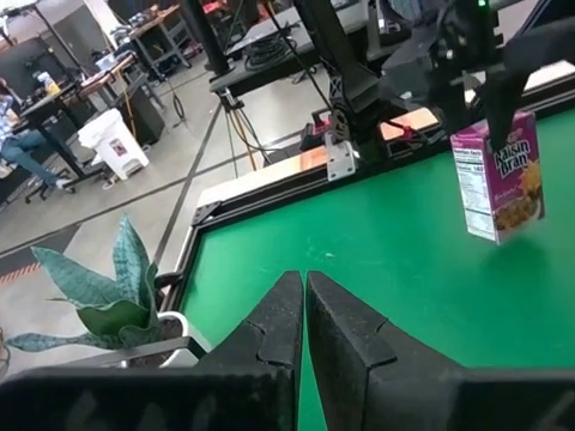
The z-distance from the camera to the point at (11, 204) is 4.97 meters.
The z-distance from the camera to the green table at pixel (552, 298) is 0.40 meters.
The z-distance from the camera to the point at (83, 23) is 4.58 meters.
The z-distance from the camera to the point at (182, 104) is 4.98 meters.
The z-distance from the camera to the point at (320, 317) is 0.08 meters.
